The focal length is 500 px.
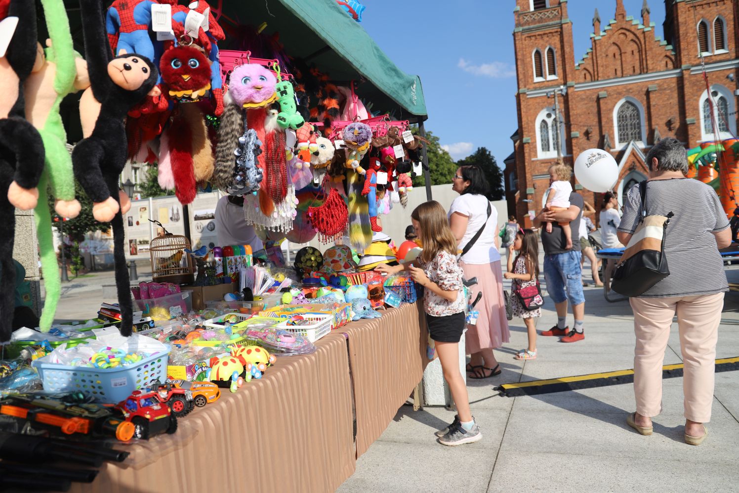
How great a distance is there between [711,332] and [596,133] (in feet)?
104

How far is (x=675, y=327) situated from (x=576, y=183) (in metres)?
24.8

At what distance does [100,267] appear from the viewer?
32.1m

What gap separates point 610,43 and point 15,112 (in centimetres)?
3638

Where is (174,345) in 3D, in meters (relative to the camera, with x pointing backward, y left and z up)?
(-2.08, 0.81, -0.41)

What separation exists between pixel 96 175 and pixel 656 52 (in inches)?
1429

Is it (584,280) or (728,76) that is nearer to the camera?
(584,280)

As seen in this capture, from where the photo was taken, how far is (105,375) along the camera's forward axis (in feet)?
4.56

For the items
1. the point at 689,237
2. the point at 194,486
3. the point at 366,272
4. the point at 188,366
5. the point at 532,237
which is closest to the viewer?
the point at 194,486

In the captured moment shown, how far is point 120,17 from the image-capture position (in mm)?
1922

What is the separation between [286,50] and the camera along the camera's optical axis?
3576 millimetres

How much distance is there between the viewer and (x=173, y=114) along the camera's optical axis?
7.61ft

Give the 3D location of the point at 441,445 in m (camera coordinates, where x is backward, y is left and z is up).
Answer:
(-3.17, -0.46, -1.26)

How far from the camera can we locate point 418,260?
3.35m

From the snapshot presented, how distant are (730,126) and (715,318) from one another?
3296cm

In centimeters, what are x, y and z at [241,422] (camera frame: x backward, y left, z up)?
(-158, 40, -55)

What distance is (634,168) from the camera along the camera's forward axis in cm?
2947

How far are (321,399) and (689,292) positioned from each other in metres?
2.19

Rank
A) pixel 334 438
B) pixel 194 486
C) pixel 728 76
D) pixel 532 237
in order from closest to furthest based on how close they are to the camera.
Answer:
pixel 194 486, pixel 334 438, pixel 532 237, pixel 728 76

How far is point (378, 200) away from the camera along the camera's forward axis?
4199 millimetres

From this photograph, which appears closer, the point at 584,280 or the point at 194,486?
the point at 194,486

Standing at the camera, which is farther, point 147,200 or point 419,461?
point 147,200

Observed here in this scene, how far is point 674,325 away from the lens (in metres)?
6.12
